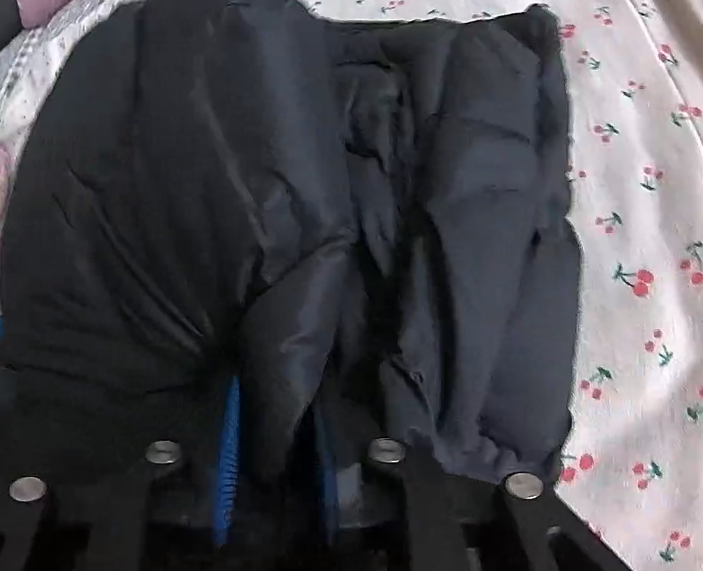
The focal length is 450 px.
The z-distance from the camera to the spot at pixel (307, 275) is 0.110 meters.
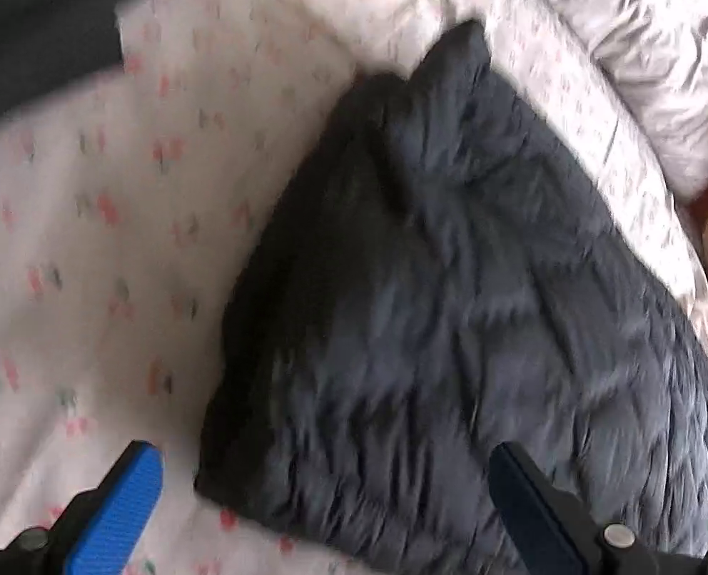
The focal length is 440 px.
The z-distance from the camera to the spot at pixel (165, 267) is 0.167 meters.
